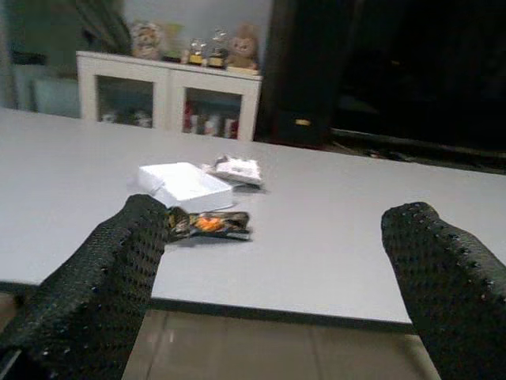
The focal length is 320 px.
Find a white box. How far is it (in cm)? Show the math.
Pixel: (179, 184)
Edges: (138, 175), (232, 198)
Span in the image = √((232 - 138)² + (198 - 175)²) = 97 px
Actual span ≈ 16.4 cm
Distance from the camera = focal length × actual span / span in the image = 320 × 16.4 / 97 = 54.1 cm
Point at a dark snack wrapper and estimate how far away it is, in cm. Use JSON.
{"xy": [215, 225], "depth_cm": 39.8}
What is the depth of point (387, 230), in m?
0.100
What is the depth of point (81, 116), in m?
1.252
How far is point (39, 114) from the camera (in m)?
0.909
